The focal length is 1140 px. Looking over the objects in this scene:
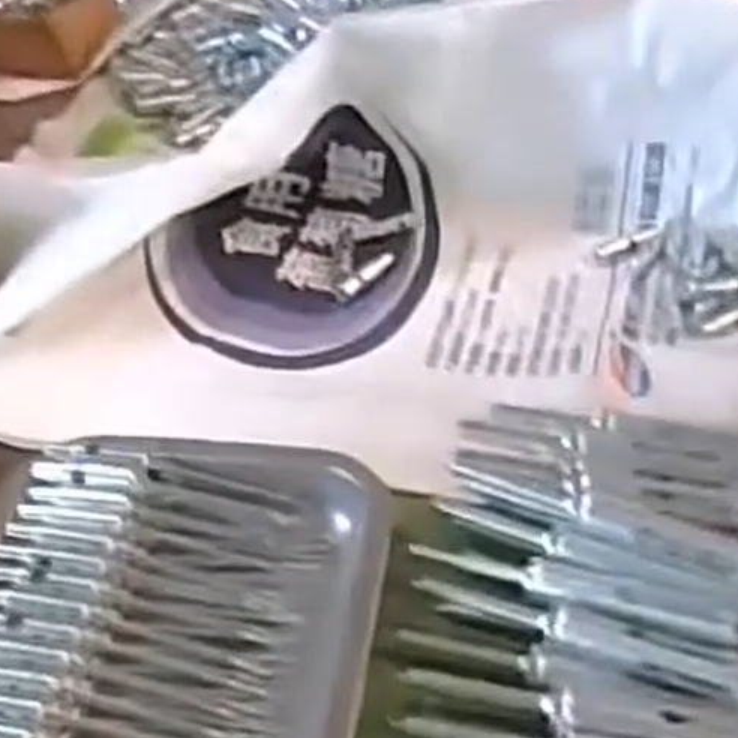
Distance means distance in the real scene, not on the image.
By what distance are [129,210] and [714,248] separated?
0.37 metres

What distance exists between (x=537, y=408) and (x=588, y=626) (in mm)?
165

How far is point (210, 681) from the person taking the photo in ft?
1.59

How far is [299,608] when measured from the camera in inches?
20.25

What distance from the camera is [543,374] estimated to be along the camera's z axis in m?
0.65

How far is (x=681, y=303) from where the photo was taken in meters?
0.69

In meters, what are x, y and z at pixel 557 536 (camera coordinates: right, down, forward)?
(0.084, 0.074, 0.515)

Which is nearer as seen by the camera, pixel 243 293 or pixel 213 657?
pixel 213 657

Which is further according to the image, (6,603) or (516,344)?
(516,344)

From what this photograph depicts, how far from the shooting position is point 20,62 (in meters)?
0.93

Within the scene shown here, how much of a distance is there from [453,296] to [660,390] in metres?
0.14

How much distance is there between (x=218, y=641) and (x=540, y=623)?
0.14 meters

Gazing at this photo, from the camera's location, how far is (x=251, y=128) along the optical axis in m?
0.67

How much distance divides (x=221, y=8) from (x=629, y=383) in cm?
51.1

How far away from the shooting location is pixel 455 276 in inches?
28.77

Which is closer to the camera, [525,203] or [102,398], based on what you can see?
[102,398]

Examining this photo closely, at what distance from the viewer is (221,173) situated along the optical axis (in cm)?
67.5

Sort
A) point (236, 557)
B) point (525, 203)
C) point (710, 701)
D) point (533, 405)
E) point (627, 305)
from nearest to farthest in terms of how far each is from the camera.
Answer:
point (710, 701)
point (236, 557)
point (533, 405)
point (627, 305)
point (525, 203)

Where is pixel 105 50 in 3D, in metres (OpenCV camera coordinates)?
(-0.229, -0.278, 0.981)

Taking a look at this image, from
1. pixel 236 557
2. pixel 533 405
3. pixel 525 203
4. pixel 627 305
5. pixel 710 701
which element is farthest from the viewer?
pixel 525 203

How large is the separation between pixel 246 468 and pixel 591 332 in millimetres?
233

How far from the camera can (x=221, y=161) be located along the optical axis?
67.2 centimetres

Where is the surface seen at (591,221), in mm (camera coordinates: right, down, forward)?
(151, -101, 774)
